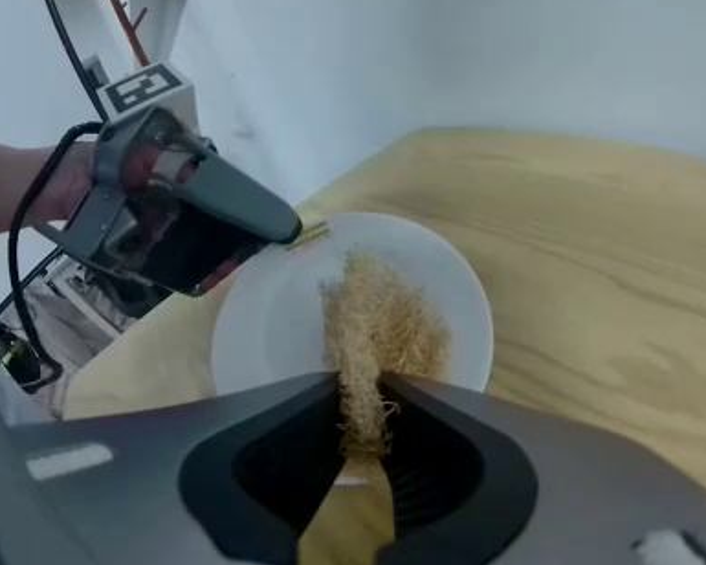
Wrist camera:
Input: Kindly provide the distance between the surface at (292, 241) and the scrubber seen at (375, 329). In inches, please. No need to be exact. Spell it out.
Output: Three inches
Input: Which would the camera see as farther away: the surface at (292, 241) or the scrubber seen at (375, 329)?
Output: The surface at (292, 241)
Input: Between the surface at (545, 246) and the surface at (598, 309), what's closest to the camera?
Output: The surface at (598, 309)
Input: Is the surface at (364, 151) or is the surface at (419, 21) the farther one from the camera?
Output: The surface at (364, 151)
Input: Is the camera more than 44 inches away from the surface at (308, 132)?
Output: No
